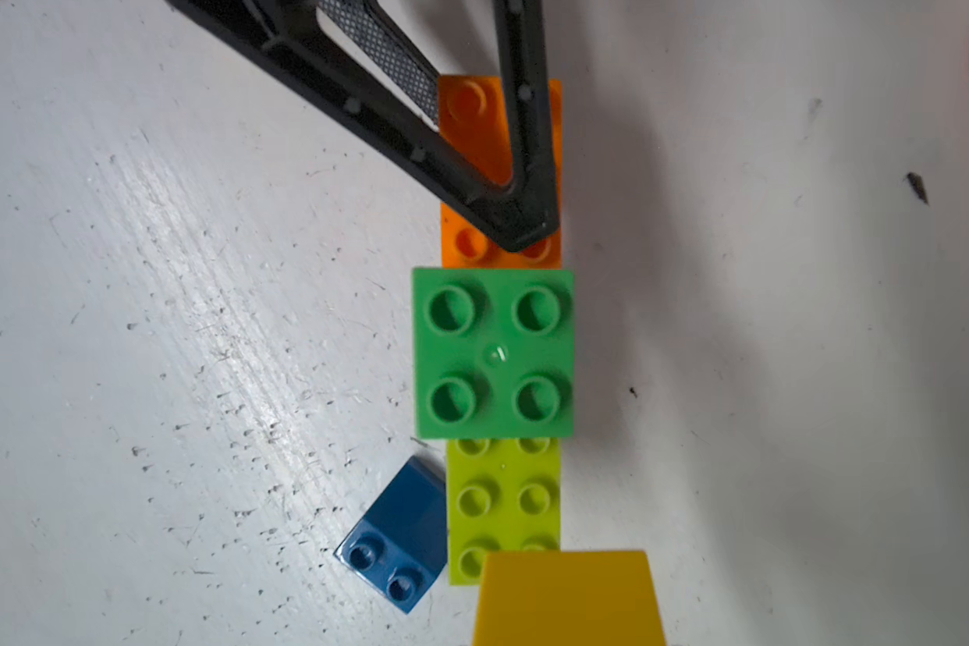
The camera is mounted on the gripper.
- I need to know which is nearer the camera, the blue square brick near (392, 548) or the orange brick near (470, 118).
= orange brick
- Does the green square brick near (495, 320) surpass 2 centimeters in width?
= Yes
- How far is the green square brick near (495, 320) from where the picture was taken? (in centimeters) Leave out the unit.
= 11.9
